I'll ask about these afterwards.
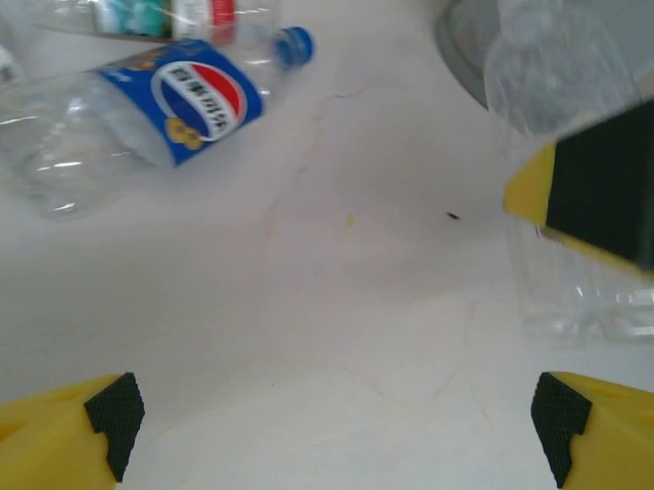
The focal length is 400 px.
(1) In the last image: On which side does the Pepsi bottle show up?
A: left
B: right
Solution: A: left
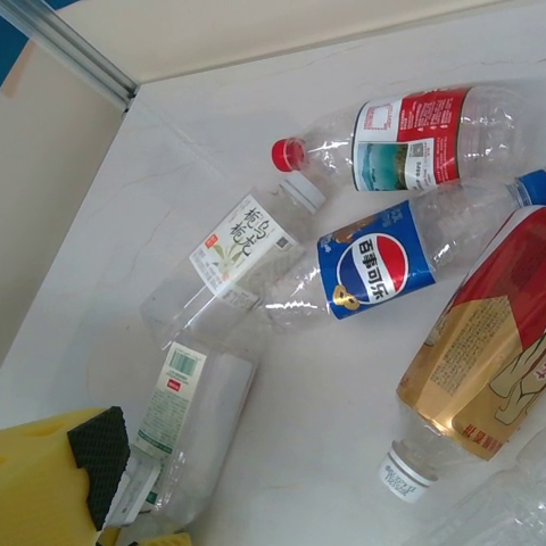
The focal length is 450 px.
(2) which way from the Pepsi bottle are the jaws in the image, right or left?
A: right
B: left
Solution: B: left
